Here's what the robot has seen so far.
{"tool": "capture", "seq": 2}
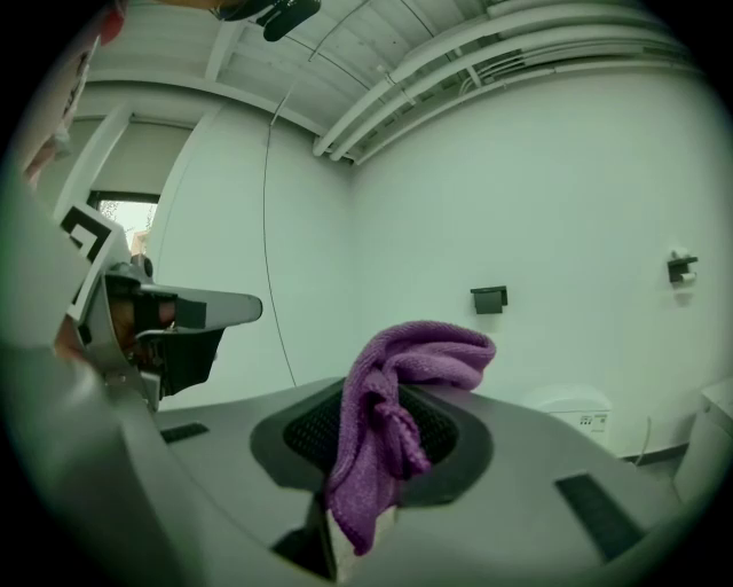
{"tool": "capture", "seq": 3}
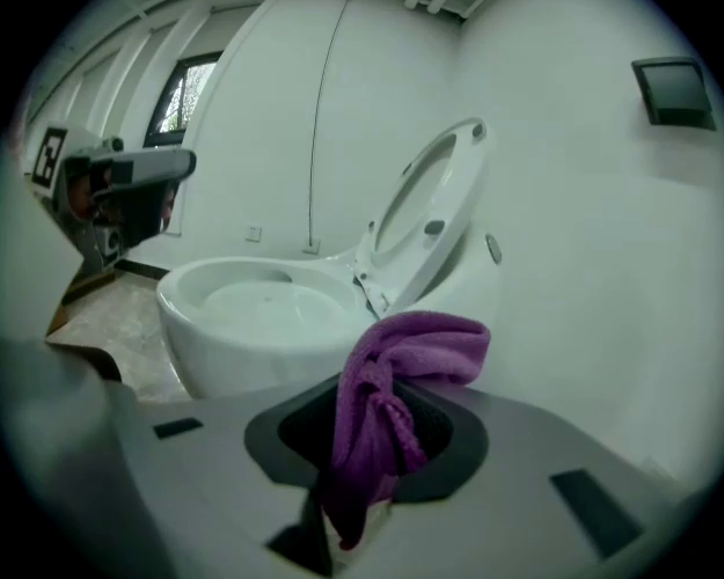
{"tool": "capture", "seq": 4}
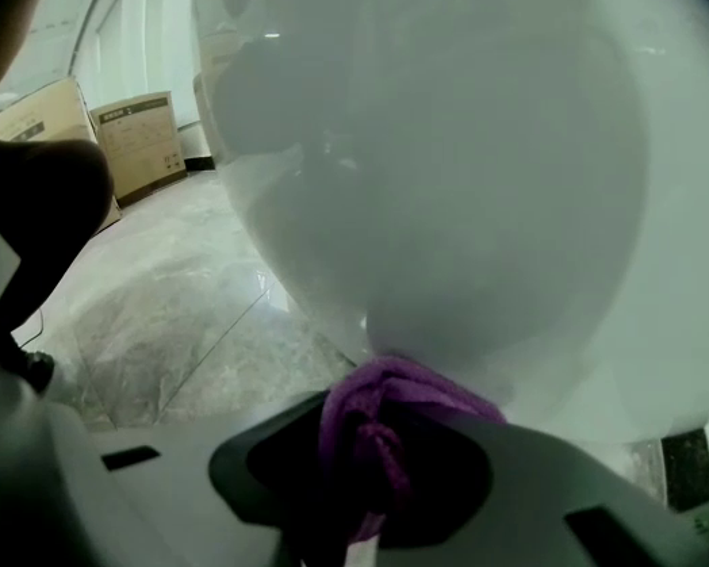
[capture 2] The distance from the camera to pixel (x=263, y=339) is 1.0 m.
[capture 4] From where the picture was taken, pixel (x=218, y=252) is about 0.4 m away.
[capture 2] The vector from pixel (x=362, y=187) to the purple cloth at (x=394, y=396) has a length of 1.9 m.
